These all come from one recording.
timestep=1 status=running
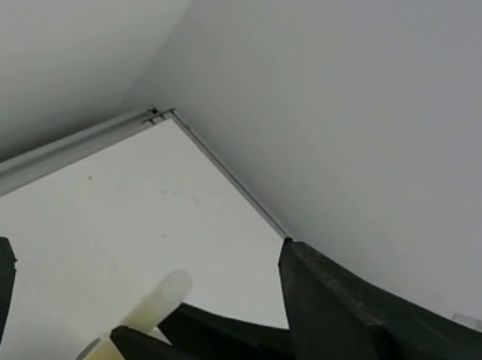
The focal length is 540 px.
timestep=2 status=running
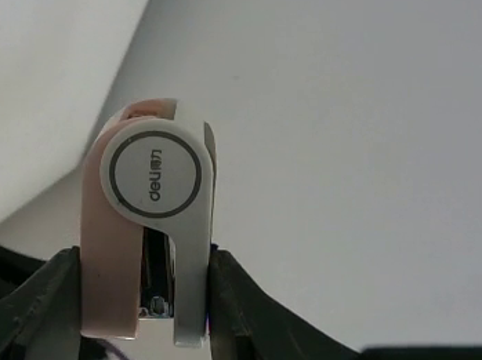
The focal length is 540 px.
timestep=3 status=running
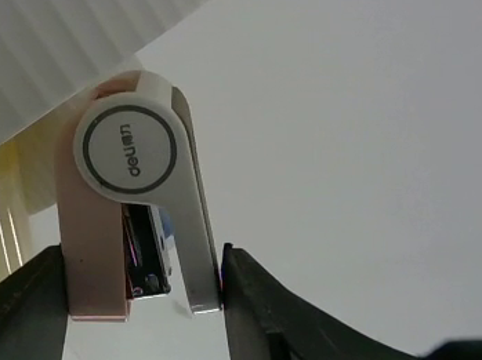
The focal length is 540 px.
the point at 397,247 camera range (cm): 77.6
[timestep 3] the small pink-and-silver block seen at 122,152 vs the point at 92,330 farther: point at 92,330
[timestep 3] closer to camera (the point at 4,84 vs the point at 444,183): point at 4,84
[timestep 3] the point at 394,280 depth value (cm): 81.0
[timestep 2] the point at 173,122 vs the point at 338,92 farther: point at 338,92
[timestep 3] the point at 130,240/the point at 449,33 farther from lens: point at 449,33
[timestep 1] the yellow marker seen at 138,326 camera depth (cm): 27.3
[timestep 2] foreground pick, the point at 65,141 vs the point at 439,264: point at 439,264
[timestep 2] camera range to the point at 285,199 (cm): 81.6
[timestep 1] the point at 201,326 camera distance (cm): 28.2
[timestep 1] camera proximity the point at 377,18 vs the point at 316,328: point at 316,328
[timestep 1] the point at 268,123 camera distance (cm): 81.3
